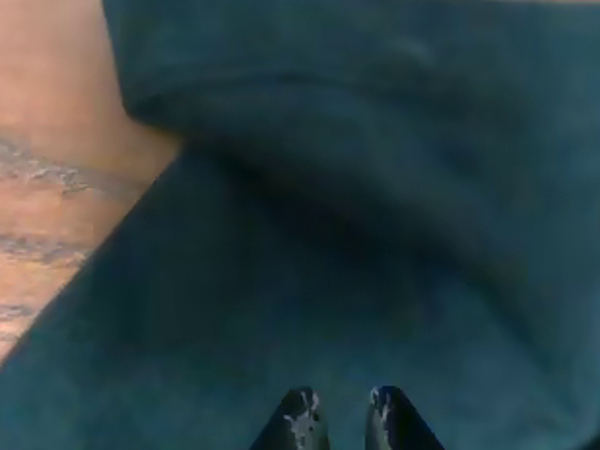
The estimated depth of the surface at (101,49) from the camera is 126 millimeters.
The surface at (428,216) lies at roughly 132 millimeters from the camera.
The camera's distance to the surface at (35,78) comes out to 125 millimeters.
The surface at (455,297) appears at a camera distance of 134 millimeters.
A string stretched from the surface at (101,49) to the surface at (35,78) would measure 14 millimeters.
